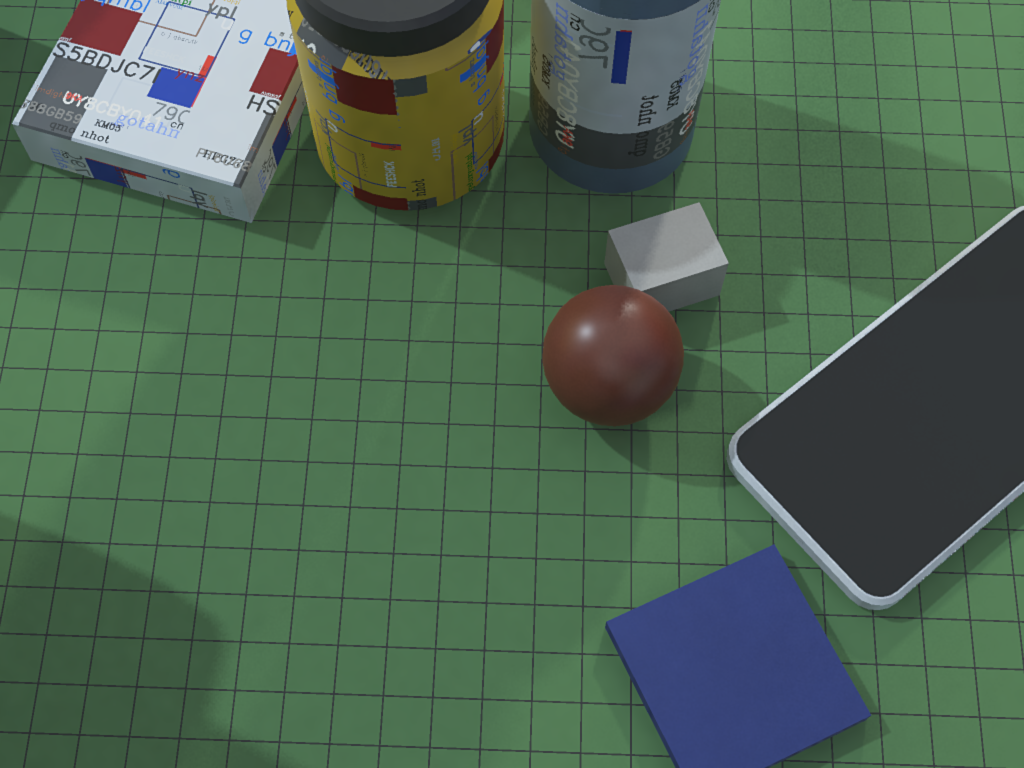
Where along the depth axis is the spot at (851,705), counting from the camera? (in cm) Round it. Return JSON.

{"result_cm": 41}

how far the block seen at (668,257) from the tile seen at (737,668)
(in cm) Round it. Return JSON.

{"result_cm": 13}

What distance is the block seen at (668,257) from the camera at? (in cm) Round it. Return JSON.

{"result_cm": 46}

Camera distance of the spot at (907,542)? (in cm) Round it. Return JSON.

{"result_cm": 43}

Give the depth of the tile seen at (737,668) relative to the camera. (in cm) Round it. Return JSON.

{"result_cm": 42}

